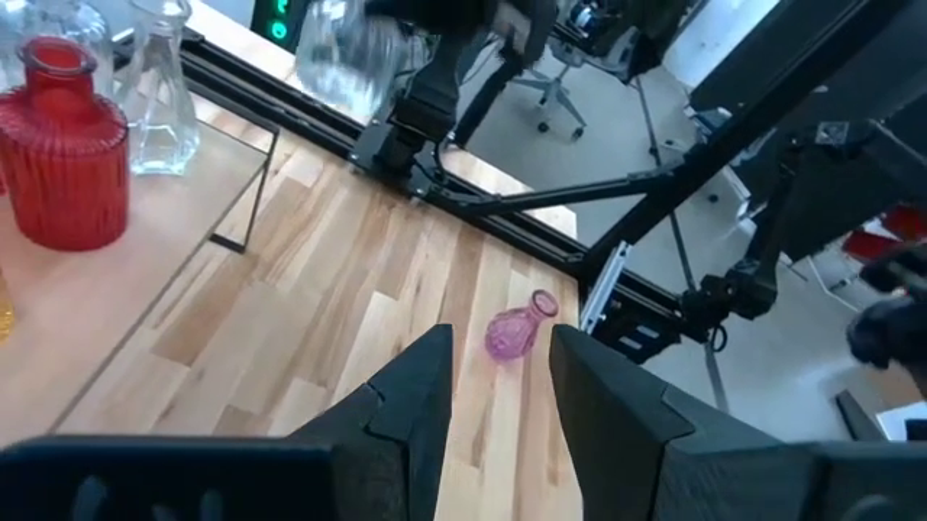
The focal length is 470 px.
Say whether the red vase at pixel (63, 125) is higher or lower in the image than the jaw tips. Higher.
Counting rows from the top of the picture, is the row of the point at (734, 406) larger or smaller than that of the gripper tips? Larger.
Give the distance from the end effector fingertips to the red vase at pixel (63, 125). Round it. Approximately 11 inches.
